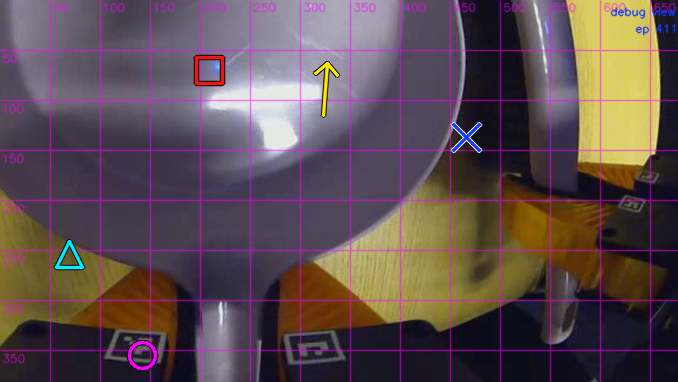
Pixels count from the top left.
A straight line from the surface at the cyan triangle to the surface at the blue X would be 23.3 cm long.
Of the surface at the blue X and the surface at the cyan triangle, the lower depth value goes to the surface at the cyan triangle.
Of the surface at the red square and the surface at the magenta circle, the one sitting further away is the surface at the red square.
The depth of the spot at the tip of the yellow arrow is 15.7 cm.
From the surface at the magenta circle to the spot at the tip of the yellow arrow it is 14.3 cm.
